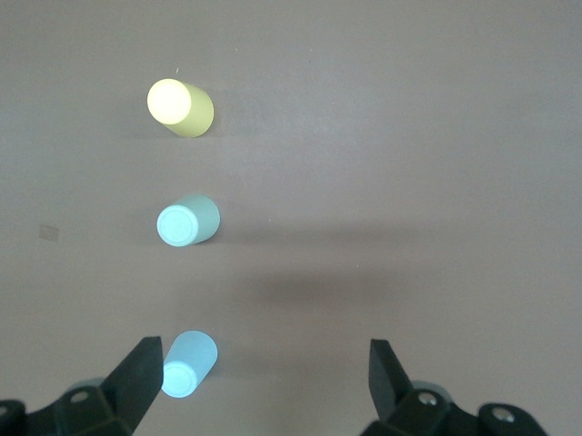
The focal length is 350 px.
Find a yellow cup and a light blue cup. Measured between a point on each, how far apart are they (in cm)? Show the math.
Yellow cup: at (178, 104), depth ≈ 44.1 cm
Light blue cup: at (188, 222), depth ≈ 46.2 cm
Difference in the image plane ≈ 14.8 cm
Depth difference = 46.2 - 44.1 = 2.1 cm
Distance = √(difference in the image plane² + depth difference²) = √(14.8² + 2.1²) = 14.9 cm
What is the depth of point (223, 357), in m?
0.580
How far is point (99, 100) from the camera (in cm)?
52.7
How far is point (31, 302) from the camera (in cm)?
57.3
